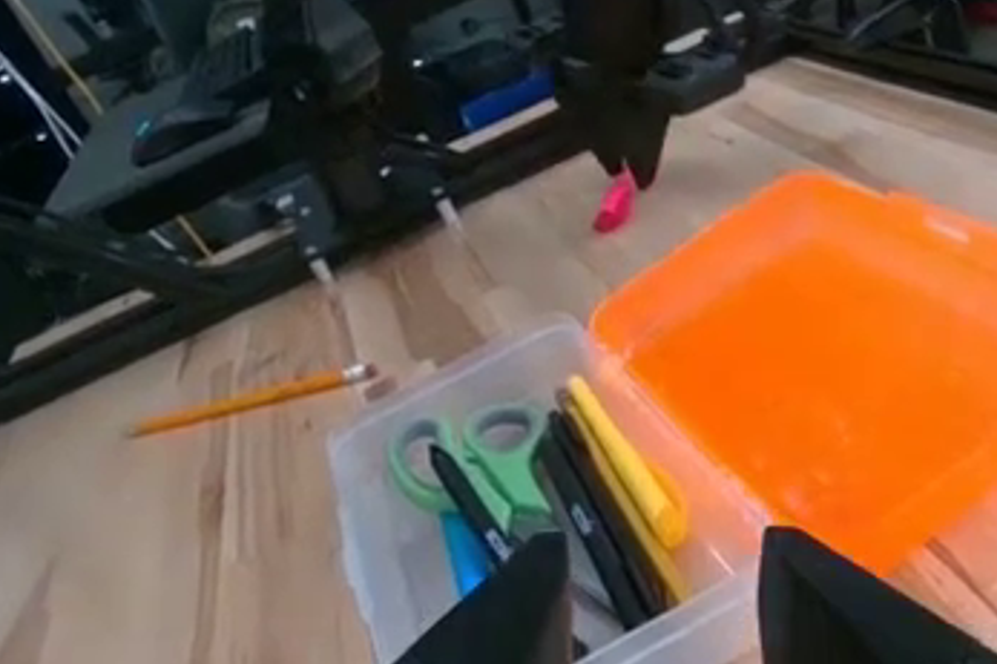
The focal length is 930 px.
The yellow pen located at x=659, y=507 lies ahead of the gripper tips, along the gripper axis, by 21.5 cm.
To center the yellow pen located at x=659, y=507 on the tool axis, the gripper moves 2.1 cm to the right and 10.2 cm down.
